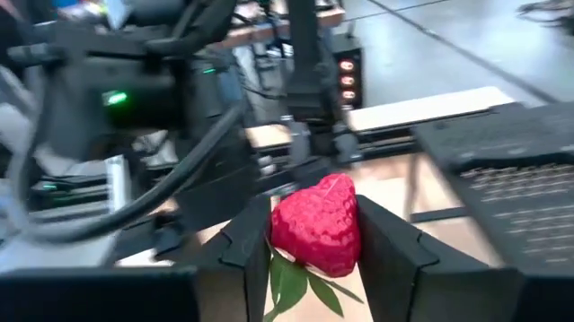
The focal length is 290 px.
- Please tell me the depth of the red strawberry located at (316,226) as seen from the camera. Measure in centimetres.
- 8.8 cm.
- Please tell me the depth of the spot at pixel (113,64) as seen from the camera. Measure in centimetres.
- 17.0 cm.
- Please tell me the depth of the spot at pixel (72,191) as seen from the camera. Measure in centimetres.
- 59.8 cm.
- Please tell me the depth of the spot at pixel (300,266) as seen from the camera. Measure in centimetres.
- 9.4 cm.
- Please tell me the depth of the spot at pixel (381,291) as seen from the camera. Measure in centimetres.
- 7.8 cm.
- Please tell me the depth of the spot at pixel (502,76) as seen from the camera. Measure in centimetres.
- 236.0 cm.
